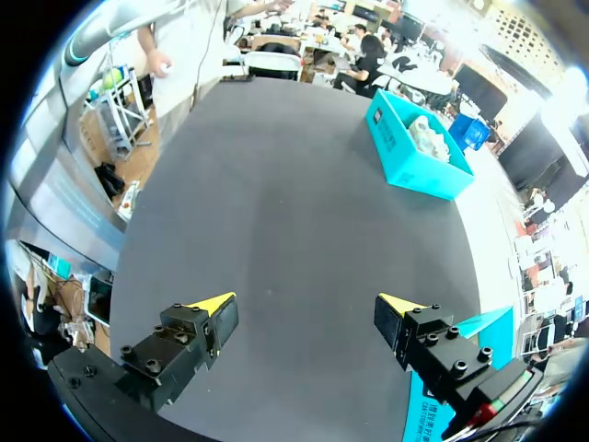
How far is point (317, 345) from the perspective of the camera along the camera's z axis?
0.292 m

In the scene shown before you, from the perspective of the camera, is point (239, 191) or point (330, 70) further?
point (330, 70)

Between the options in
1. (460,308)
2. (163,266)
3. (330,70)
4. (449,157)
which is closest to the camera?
(163,266)

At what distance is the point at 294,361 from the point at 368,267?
0.234 metres

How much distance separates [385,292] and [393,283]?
0.100 ft

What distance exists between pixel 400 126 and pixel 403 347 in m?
0.536

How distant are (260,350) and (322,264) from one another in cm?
19.5

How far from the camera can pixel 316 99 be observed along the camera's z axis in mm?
654

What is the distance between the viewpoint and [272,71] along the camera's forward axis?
1.086 metres

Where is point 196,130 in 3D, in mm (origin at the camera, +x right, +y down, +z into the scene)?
(-333, -288, 460)

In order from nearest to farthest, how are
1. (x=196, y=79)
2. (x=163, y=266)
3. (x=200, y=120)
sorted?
(x=163, y=266) < (x=200, y=120) < (x=196, y=79)

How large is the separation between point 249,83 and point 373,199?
0.713m

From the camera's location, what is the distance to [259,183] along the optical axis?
415 millimetres

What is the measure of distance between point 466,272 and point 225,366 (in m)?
0.660

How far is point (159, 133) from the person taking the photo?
0.712m

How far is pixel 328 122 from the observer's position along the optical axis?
0.583m

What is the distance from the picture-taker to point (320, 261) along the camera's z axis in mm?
365

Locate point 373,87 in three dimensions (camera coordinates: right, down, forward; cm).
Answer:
(61.0, -128.7, 138.9)

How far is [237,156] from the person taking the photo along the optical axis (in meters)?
0.440

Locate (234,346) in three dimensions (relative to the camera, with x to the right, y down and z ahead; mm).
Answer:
(-123, 201, 262)

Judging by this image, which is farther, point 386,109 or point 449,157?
point 449,157

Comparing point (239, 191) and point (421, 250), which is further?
point (421, 250)

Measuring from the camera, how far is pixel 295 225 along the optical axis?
0.388 meters
